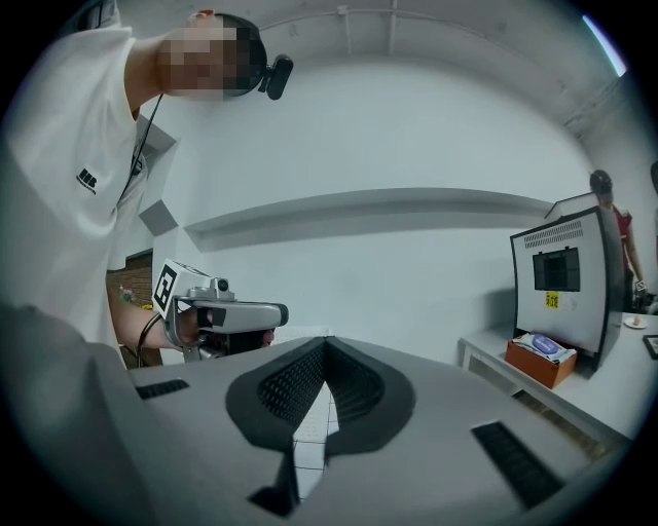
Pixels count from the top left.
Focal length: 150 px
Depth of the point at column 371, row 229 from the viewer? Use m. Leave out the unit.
0.750
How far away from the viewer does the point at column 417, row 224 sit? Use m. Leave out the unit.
0.717
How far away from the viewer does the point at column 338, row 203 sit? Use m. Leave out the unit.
0.741
